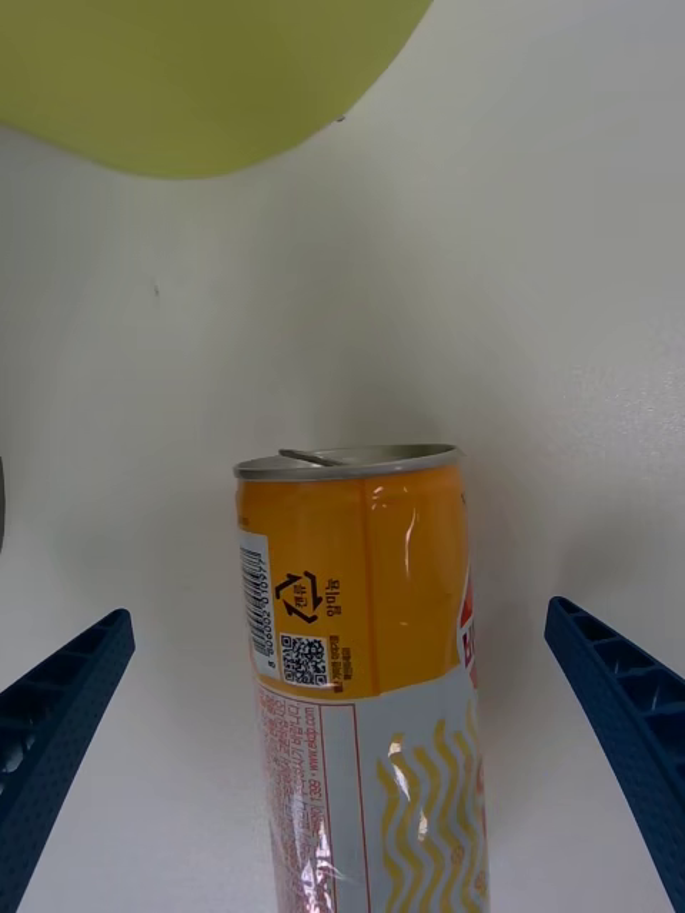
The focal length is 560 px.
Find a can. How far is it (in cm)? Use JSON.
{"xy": [363, 642], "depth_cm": 10.7}
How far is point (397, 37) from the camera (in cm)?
14.1
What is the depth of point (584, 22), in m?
0.13
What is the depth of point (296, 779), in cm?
11.4
